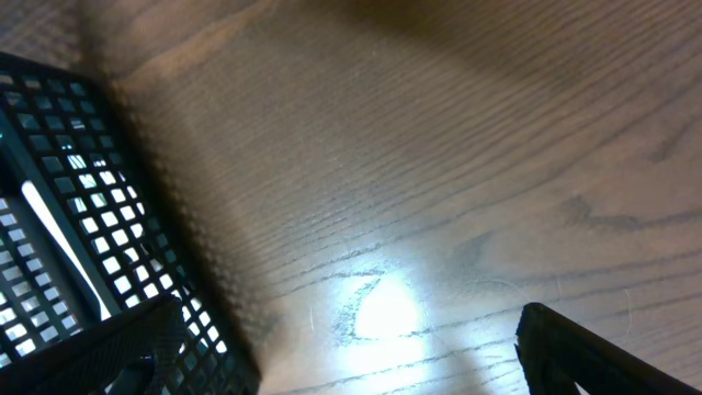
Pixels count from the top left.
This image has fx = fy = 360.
From the lens, the spot at pixel (x=619, y=244) is about 0.211 metres away.
The spot at pixel (x=519, y=315) has a depth from the camera of 0.231 metres.
Relative to the camera, the spot at pixel (x=244, y=225) sits at a depth of 0.250 metres.
A straight line from the spot at pixel (x=235, y=193) to the spot at pixel (x=244, y=225) would be 0.023 metres long.
Measured point to point, the spot at pixel (x=519, y=315) and the spot at pixel (x=18, y=156) are 0.292 metres apart.
Of the spot at pixel (x=235, y=193) and the spot at pixel (x=18, y=156), the shallower in depth is the spot at pixel (x=18, y=156).
By my estimate, the spot at pixel (x=110, y=283) is 0.178 metres from the camera.
The z-distance from the camera to the spot at pixel (x=460, y=282) is 0.233 metres.
